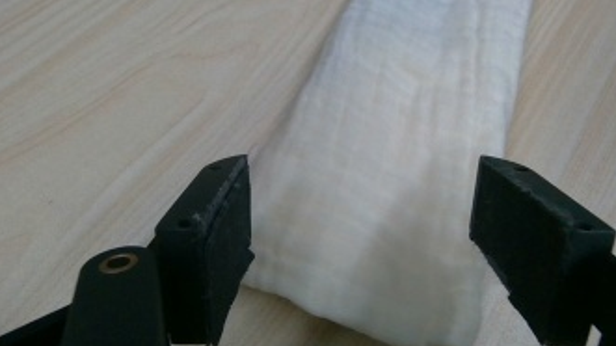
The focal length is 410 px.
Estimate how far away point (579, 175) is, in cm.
15.0
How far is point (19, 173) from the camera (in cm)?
13.7
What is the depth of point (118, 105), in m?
0.151
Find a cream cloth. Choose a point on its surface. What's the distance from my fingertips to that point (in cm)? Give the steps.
Where the fingertips would meet: pixel (362, 187), depth ≈ 11.4 cm
Cream cloth: pixel (363, 164), depth ≈ 14.7 cm
Forward = object depth − fingertip depth = 14.7 − 11.4 = 3.3 cm
Right of the fingertips ≈ 0.3 cm
Down from the fingertips ≈ -0.6 cm
Distance = √(forward² + right² + down²) = √(3.3² + 0.3² + (-0.6)²) = 3.4 cm
